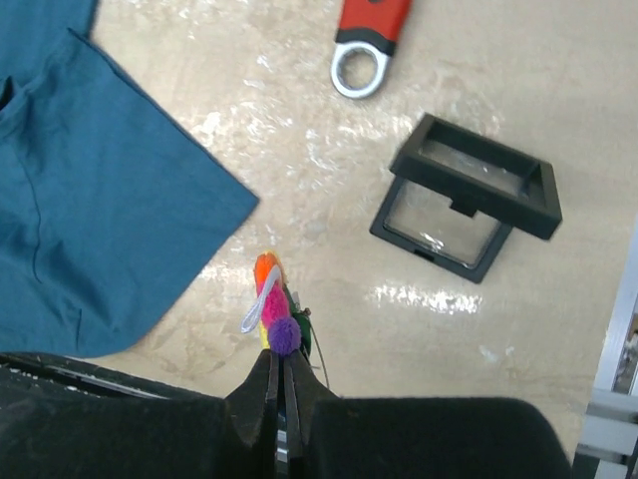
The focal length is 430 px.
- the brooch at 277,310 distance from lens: 5.7 in.
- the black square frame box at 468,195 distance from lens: 7.0 in.
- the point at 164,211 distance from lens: 12.0 in.
